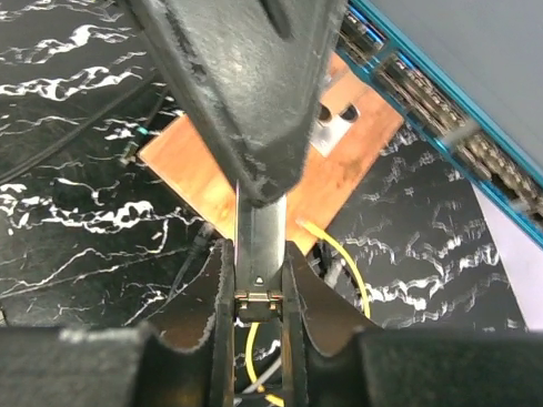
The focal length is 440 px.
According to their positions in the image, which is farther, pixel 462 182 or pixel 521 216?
pixel 462 182

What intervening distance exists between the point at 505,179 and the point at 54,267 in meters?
0.398

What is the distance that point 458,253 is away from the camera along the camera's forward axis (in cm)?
64.9

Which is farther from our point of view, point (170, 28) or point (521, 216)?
point (521, 216)

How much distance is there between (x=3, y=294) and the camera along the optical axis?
401 millimetres

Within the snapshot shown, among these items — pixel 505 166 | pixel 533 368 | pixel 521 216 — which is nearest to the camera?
pixel 533 368

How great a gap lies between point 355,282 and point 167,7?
1.683 feet

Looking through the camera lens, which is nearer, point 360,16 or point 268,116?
point 268,116

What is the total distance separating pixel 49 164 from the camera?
445 mm

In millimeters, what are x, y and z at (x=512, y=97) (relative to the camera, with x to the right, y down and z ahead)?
(146, -65, 263)

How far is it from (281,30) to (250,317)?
0.244 feet

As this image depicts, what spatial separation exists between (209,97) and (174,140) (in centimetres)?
41.9

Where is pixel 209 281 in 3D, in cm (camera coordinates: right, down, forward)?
(-1.5, 1.9, 10.5)

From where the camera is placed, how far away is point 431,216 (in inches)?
25.37

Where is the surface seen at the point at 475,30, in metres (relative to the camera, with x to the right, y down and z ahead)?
(0.127, -0.108, 0.269)

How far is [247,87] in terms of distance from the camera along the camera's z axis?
93 mm

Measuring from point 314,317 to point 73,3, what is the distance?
1.787ft

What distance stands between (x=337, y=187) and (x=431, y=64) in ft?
1.098

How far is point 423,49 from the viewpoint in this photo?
0.798ft

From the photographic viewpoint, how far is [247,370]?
47.6 cm

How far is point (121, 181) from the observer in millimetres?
472

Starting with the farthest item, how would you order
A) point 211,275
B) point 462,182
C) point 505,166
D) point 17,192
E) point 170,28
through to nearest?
point 462,182 > point 17,192 > point 505,166 > point 211,275 > point 170,28

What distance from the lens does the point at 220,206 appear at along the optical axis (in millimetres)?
499
